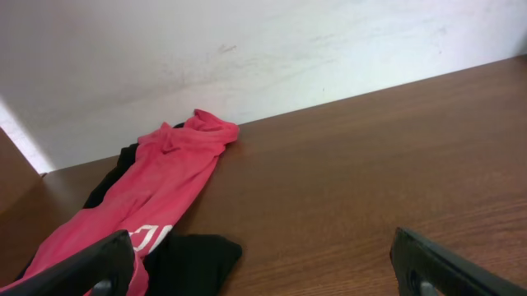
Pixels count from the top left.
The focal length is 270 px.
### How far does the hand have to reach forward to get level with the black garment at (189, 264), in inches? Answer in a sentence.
The black garment at (189, 264) lies ahead of the gripper tips, along the gripper axis, by 5.3 inches.

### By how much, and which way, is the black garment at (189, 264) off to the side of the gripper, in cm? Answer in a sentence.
The off-center distance of the black garment at (189, 264) from the gripper centerline is 8.1 centimeters to the left.

